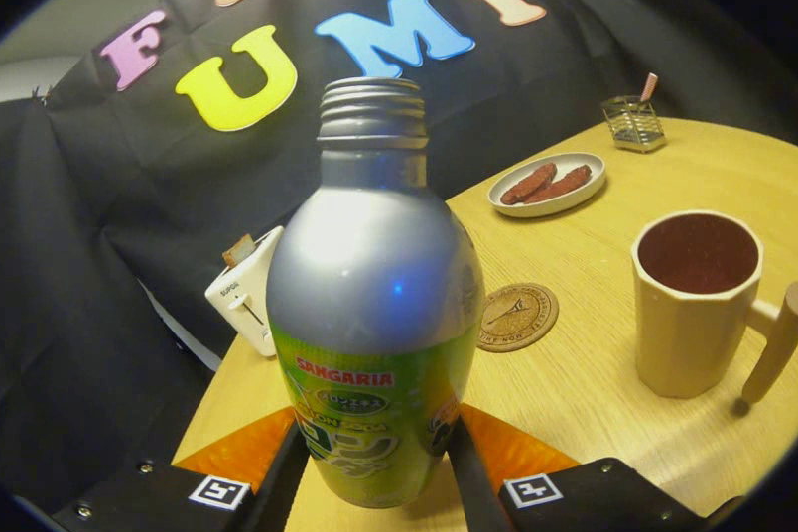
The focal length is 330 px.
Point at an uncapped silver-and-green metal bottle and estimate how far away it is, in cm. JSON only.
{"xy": [373, 307], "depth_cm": 7.3}
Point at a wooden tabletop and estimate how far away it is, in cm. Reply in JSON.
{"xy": [608, 376], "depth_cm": 18.5}
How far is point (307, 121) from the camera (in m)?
0.64
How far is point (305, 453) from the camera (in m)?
0.12
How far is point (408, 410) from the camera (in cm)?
8.8
